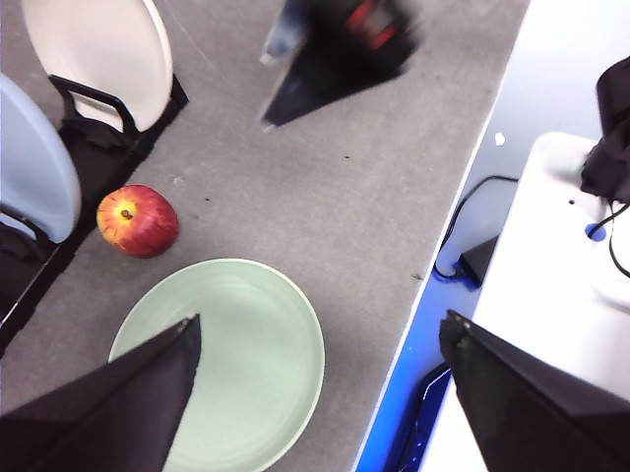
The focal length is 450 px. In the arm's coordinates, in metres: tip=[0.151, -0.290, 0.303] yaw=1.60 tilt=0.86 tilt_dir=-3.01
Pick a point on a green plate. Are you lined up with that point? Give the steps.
Green plate: pixel (259, 379)
Spot straight below the gripper: (366, 428)
Gap right in the image: about -0.096 m
Gap up in the image: about 0.043 m
Image right, in the arm's axes = (cos(yaw), sin(yaw)) = (cos(1.60), sin(1.60)) = (-0.029, 1.000)
Image up, in the arm's axes = (-sin(yaw), cos(yaw)) = (-1.000, -0.029)
Move = gap right * image right + gap up * image up = -0.096 * (-0.029, 1.000) + 0.043 * (-1.000, -0.029) = (-0.040, -0.097) m
Goal = tip + move = (0.151, -0.290) + (-0.040, -0.097) = (0.111, -0.387) m
Length of the move = sqrt((-0.040)^2 + (-0.097)^2) = 0.105 m
Lined up (within 0.02 m)? 0.105 >= 0.02, so no
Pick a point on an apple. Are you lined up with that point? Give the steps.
Apple: pixel (136, 220)
Spot straight below the gripper: (366, 428)
Gap right in the image: about -0.208 m
Gap up in the image: about 0.182 m
Image right, in the arm's axes = (cos(yaw), sin(yaw)) = (cos(1.60), sin(1.60)) = (-0.029, 1.000)
Image up, in the arm's axes = (-sin(yaw), cos(yaw)) = (-1.000, -0.029)
Move = gap right * image right + gap up * image up = -0.208 * (-0.029, 1.000) + 0.182 * (-1.000, -0.029) = (-0.176, -0.213) m
Goal = tip + move = (0.151, -0.290) + (-0.176, -0.213) = (-0.025, -0.503) m
Length of the move = sqrt((-0.176)^2 + (-0.213)^2) = 0.276 m
Lined up (within 0.02 m)? 0.276 >= 0.02, so no
